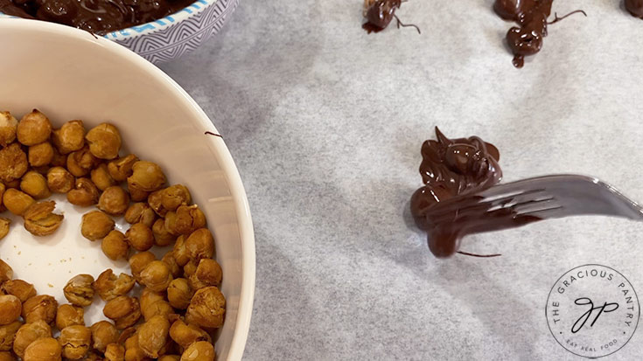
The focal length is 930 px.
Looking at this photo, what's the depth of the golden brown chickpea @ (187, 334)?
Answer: Maybe 0.24 m.
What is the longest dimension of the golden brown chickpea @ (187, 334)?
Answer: I'd put the golden brown chickpea @ (187, 334) at 0.01 m.
